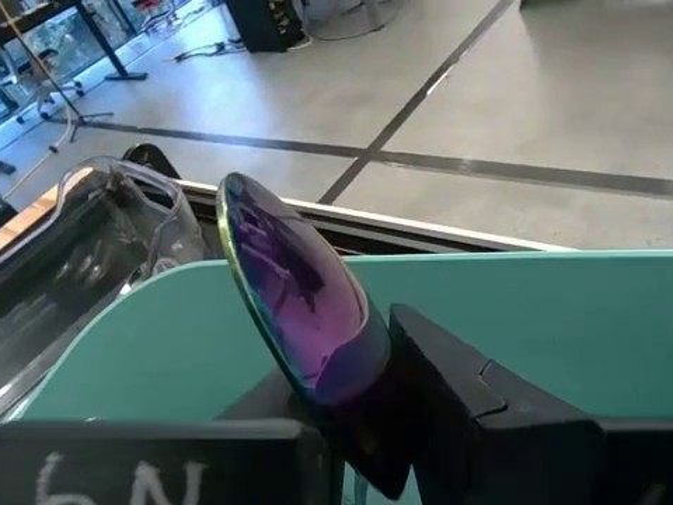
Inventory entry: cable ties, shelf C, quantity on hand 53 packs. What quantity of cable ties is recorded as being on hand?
The recorded quantity on hand is 53 packs.
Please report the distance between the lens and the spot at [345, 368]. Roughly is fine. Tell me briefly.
7 cm from the camera.
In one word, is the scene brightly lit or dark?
Bright
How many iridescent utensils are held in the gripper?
There is one iridescent utensil held in the gripper.
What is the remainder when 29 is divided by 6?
The remainder is 5.
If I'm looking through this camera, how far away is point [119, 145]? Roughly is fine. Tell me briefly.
I'd estimate 296 cm.
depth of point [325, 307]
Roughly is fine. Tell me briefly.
Close to 7 cm.
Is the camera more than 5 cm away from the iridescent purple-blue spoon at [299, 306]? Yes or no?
yes
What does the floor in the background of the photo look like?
The floor is smooth and grey, with dark strips running across it.
